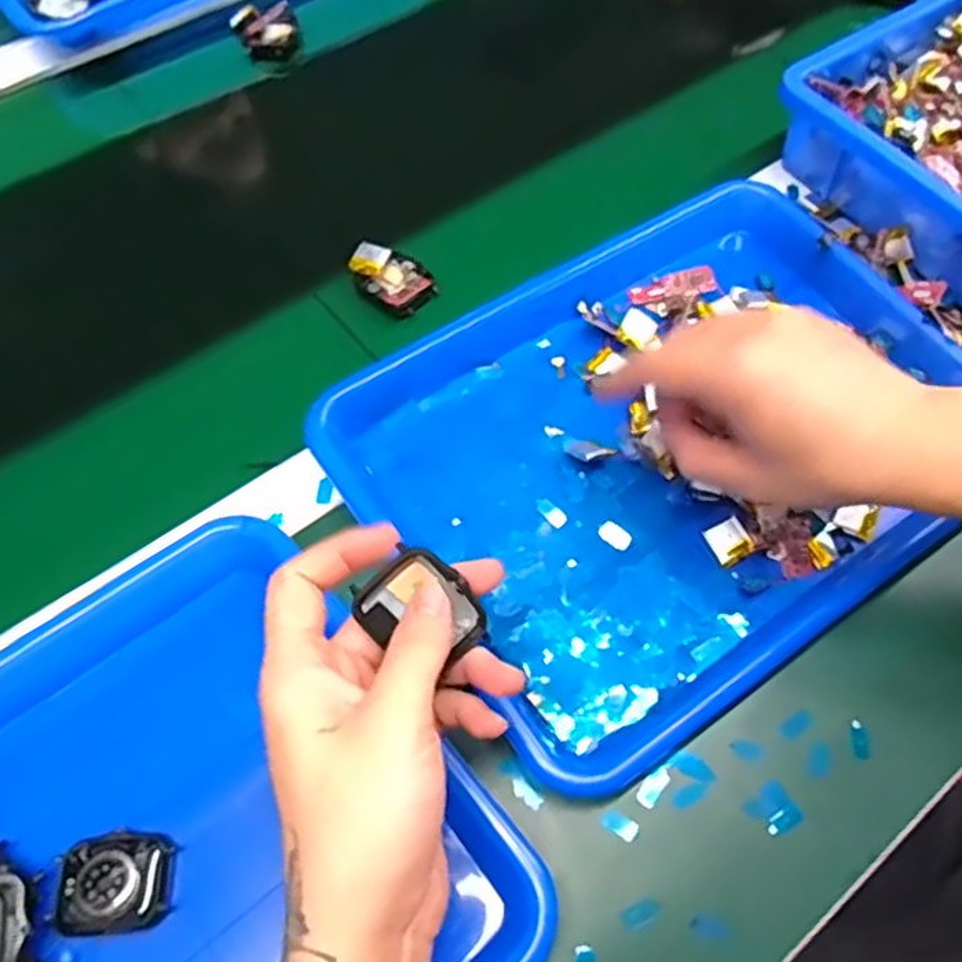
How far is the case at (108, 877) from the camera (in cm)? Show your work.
Opposite edges: (57, 885), (171, 885)
Real size ≈ 4.7 cm
Size in pixels = 171 - 57 = 114 px
Focal length ≈ 780 px
Distance from the camera = focal length * real size / size in pixels = 780 * 4.7 / 114 = 32.2 cm
